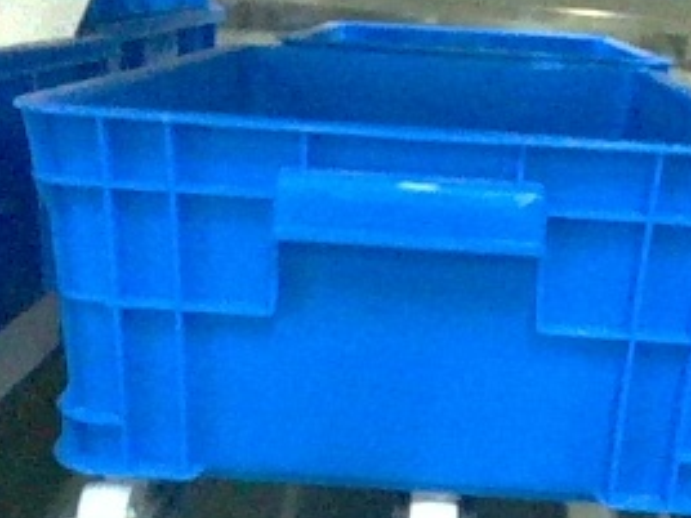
From the camera's viewpoint, is the spot at (x=284, y=112) closer in than the spot at (x=519, y=295)?
no
Depth-wise, the spot at (x=341, y=282) or the spot at (x=50, y=351): which comes first? Reply in plain English.
The spot at (x=341, y=282), it seems.
Tell me the distance between the camera and the spot at (x=542, y=444). Reply in plain English.
Maybe 436 millimetres.
Please tell me the depth of the spot at (x=140, y=256) as seen from the camera. Reply in plain English.
It's roughly 429 millimetres from the lens.
how far away is the spot at (x=174, y=197) from the camera in this shot
Reply in plain English.
Maybe 417 millimetres.
